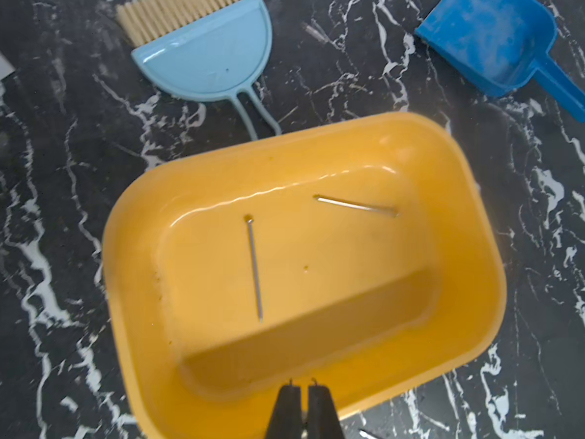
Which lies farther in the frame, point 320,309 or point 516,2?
point 516,2

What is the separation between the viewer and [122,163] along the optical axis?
0.256 metres

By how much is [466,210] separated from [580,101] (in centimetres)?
20.1

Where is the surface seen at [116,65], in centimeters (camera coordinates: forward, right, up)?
(26.8, -13.9, 11.5)

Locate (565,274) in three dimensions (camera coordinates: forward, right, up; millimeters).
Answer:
(295, 254, -47)

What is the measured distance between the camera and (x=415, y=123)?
0.228 meters

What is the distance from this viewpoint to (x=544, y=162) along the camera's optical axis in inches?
12.27

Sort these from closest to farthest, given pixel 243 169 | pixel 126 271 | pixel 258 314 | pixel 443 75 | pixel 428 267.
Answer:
pixel 126 271
pixel 243 169
pixel 258 314
pixel 428 267
pixel 443 75

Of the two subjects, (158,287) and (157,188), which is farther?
(158,287)

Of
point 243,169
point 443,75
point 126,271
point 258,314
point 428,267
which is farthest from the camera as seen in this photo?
point 443,75

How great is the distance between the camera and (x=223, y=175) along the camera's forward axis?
22.2cm

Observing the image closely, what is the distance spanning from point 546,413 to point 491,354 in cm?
6.6

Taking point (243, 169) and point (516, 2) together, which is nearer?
point (243, 169)

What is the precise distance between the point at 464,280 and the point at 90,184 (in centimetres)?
28.8

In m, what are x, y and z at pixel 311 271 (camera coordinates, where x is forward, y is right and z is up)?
(0.257, 0.015, -0.037)

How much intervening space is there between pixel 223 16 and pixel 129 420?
0.294m

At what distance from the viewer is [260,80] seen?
0.283m

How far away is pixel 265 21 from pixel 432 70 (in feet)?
0.530

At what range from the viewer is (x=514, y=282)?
0.286 meters

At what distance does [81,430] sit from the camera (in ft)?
0.733

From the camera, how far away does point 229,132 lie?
0.272m

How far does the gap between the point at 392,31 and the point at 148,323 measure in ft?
1.026

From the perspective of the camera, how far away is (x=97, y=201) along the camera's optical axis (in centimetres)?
24.9
